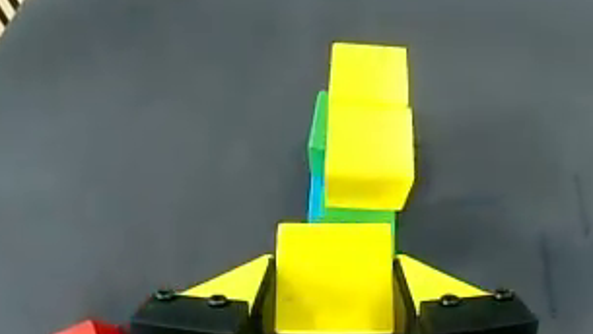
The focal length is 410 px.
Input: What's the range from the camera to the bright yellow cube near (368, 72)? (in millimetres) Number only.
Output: 157
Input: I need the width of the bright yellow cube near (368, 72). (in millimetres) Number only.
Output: 29
